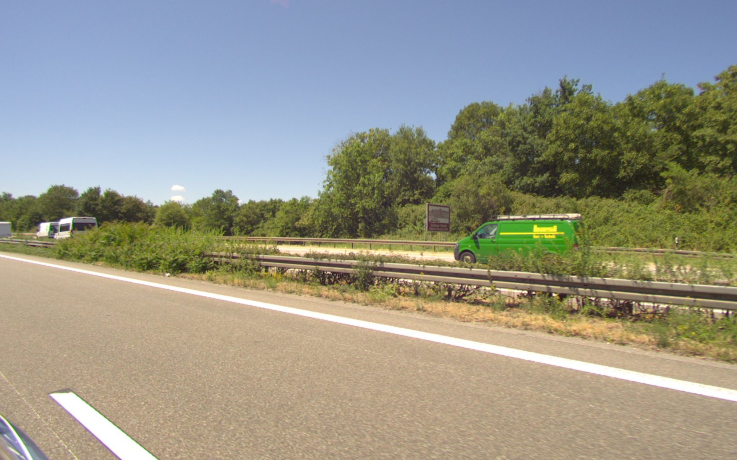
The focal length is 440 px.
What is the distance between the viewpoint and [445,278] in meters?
8.61

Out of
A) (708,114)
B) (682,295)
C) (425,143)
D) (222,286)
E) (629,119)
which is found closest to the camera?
(682,295)

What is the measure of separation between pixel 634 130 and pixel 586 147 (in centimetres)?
338

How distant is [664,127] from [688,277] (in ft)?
103

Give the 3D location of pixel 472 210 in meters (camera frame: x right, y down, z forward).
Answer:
(8.22, -1.48, 35.02)

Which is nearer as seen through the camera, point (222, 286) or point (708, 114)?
point (222, 286)

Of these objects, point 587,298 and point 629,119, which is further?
point 629,119

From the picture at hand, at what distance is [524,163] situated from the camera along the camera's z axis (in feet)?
118

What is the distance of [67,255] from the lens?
22418 mm

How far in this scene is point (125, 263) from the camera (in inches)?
690

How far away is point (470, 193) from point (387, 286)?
1003 inches

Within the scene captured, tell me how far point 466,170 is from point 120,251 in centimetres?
2945

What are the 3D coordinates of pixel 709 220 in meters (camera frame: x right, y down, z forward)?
(18.89, -0.53, 24.42)

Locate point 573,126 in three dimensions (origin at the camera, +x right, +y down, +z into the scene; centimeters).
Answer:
(1501, -742, 3218)

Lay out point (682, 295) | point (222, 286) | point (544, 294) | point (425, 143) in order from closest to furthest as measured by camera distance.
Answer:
1. point (682, 295)
2. point (544, 294)
3. point (222, 286)
4. point (425, 143)

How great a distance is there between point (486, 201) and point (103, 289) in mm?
28846

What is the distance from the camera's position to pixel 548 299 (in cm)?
720

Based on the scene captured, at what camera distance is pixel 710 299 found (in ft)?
19.3

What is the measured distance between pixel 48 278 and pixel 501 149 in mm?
36174

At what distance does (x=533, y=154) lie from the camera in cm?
3560

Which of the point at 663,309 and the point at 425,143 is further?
the point at 425,143

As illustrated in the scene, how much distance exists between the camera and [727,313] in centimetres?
568

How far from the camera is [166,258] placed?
1487 cm
